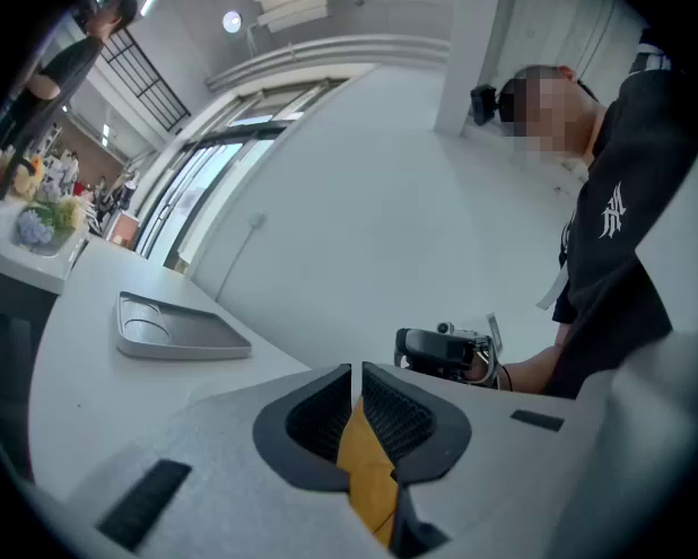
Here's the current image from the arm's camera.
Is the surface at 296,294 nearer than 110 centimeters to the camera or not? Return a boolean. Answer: True
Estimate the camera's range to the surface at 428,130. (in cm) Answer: ~99.6 centimeters
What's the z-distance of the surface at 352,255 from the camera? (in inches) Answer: ~31.8 inches
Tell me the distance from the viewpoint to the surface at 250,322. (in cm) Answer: ~78.0 centimeters
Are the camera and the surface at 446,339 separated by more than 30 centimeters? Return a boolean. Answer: False
